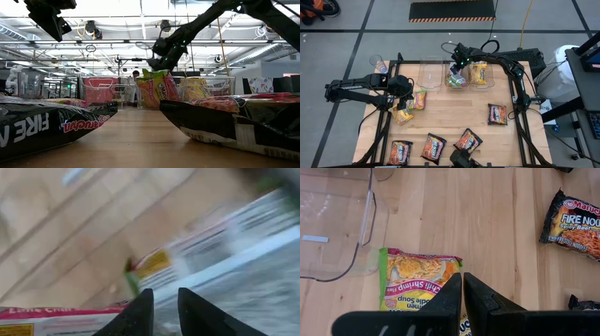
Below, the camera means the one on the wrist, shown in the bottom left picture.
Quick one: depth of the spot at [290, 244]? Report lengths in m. Around 0.135 meters
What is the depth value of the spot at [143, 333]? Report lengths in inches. Around 2.5 inches
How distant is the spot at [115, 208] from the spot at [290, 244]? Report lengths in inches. Around 5.9 inches
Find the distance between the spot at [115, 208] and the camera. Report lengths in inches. Around 8.1 inches
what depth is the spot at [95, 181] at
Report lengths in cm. Around 21.9 centimeters
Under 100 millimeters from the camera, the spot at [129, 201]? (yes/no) No
